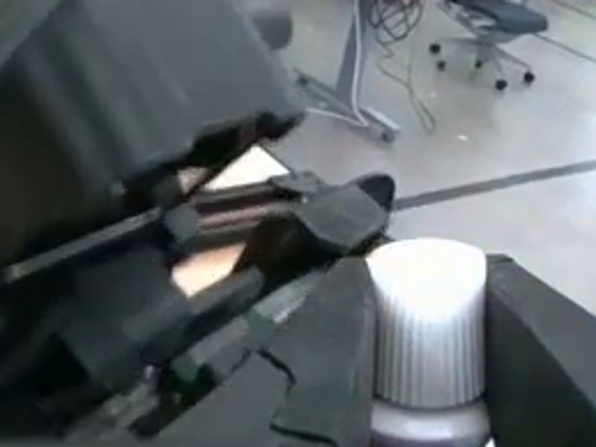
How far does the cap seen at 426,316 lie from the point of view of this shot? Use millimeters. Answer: 93 millimeters.
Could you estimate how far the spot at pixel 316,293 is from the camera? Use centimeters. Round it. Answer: 9 centimeters.
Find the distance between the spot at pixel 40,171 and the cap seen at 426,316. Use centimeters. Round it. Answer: 6 centimeters.
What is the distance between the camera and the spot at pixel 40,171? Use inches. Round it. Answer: 4 inches.
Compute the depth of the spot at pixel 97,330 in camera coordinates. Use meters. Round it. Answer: 0.14 meters.
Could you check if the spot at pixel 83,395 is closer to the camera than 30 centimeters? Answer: Yes.
